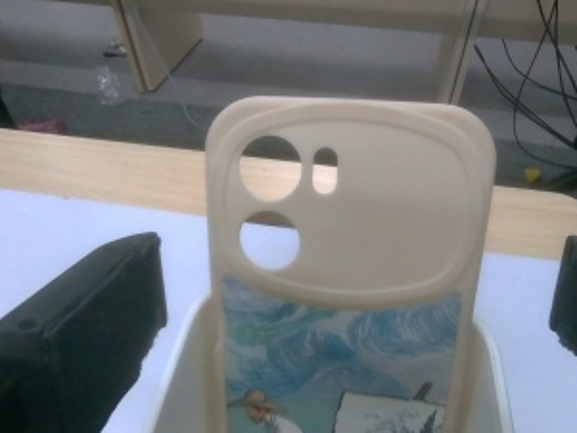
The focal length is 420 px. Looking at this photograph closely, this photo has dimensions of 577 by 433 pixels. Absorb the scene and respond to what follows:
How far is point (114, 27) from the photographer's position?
7.046ft

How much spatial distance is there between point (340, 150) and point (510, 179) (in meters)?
1.405

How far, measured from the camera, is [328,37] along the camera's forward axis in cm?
210.0

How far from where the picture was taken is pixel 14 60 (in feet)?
6.388

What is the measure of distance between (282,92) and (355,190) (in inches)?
65.53

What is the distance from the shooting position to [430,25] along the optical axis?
1347mm

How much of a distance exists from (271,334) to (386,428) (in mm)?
50

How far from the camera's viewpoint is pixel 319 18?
4.601 ft

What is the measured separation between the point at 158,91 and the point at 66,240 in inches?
61.78

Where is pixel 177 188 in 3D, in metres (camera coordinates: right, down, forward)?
(-0.089, -0.022, 0.344)

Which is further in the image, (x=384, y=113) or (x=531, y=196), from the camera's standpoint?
(x=531, y=196)

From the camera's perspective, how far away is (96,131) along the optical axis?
1.535 m

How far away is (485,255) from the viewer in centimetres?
26.7

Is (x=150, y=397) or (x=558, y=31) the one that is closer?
(x=150, y=397)

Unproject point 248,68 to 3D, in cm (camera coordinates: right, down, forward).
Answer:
(-17.3, -65.4, 185.4)

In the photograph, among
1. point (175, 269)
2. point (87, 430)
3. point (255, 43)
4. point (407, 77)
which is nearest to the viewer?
point (87, 430)

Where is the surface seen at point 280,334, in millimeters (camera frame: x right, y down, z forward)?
(-2, 37, 131)

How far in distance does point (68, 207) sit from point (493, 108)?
167.6cm

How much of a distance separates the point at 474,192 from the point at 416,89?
1.769 m

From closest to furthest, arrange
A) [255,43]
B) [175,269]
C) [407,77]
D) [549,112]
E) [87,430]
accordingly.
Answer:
[87,430]
[175,269]
[549,112]
[407,77]
[255,43]

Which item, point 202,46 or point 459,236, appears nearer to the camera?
point 459,236

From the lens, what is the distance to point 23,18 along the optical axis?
226.7cm

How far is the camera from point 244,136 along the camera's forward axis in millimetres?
117
